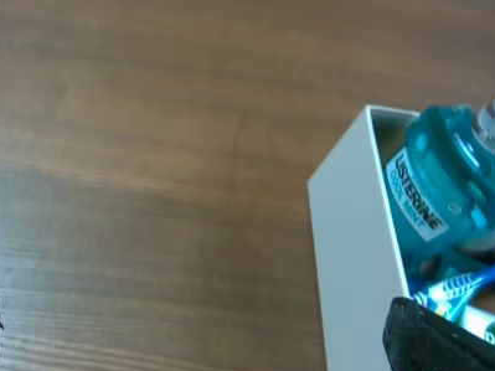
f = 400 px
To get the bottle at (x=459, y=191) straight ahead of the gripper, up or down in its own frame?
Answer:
down
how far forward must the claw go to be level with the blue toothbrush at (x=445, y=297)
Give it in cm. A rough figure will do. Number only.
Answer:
14
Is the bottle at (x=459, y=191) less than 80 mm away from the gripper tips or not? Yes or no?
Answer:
no
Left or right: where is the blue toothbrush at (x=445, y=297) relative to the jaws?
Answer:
right
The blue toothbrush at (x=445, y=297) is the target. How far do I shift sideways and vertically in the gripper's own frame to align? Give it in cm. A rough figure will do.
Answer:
17 right, 12 down
